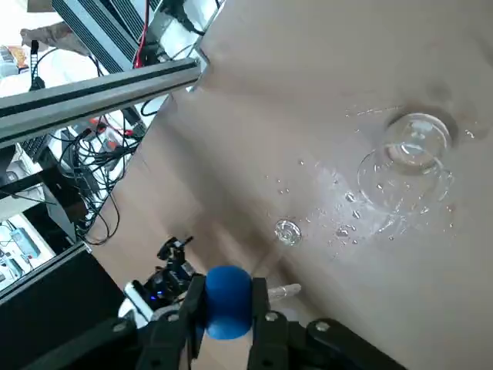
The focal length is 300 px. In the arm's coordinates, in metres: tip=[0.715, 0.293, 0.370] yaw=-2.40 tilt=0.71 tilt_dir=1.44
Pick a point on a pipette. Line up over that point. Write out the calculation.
Pipette: pixel (229, 301)
Going straight down, the gripper lands at: (385, 110)
Error right in the picture ≈ 0.011 m, after correcting for the viewing angle (in raw pixels, the point is left of the landing spot)
Error up in the picture ≈ 0.017 m, after correcting for the viewing angle (in raw pixels, the point is below the landing spot)
Picture right, in the arm's axes = (cos(yaw), sin(yaw)) = (cos(-2.40), sin(-2.40)) = (-0.737, -0.675)
Picture up, in the arm's axes = (-sin(yaw), cos(yaw)) = (0.675, -0.737)
Move = error right * picture right + error up * picture up = 0.011 * (-0.737, -0.675) + 0.017 * (0.675, -0.737) = (0.003, -0.020) m
Target = tip + move = (0.715, 0.293) + (0.003, -0.020) = (0.718, 0.273) m
Distance to move = sqrt(0.003^2 + (-0.020)^2) = 0.02022 m
Lined up before the move (within 0.02 m)? 0.02022 >= 0.02, so no
